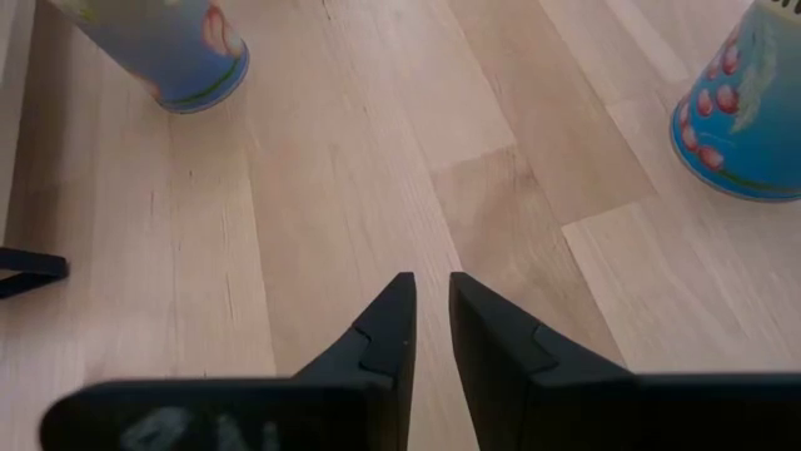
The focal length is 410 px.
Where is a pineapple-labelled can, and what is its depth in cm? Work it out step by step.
Position in the image: (735, 125)
Opposite edges: (735, 26), (735, 194)
Size in pixels = 194 - 26 = 168 px
Real size: about 6.8 cm
Distance from the camera = focal length * real size / size in pixels = 410 * 6.8 / 168 = 16.6 cm
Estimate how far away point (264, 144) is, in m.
0.231
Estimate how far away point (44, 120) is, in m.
0.269
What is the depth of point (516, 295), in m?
0.175
